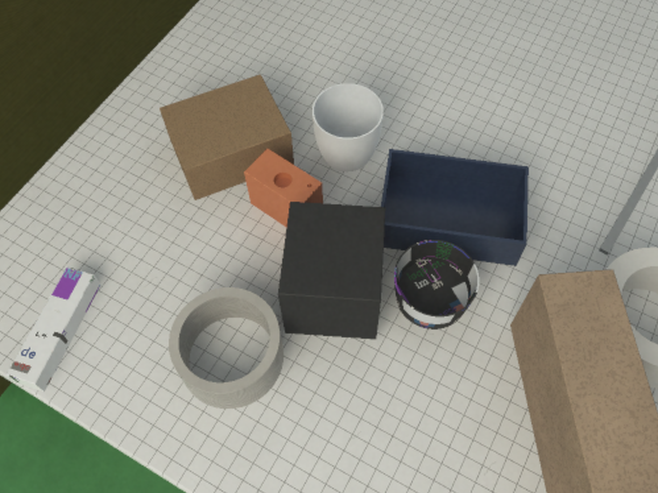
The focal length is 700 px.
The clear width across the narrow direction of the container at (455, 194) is 3.2 inches.
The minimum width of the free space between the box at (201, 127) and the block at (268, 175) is 0.4 inches.
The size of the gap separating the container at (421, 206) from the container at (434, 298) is 0.2 inches.
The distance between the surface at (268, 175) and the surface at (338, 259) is 4.9 inches.
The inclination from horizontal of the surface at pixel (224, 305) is 90°.
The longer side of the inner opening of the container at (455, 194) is 5.1 inches.
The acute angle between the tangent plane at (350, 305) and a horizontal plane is 89°.
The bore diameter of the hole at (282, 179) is 0.7 inches.
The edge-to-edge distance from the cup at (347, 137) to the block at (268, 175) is 1.6 inches.
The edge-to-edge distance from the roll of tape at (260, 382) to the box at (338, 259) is 0.2 inches.
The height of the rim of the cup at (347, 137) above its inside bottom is 2.6 inches.
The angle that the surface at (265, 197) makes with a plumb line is 0°.
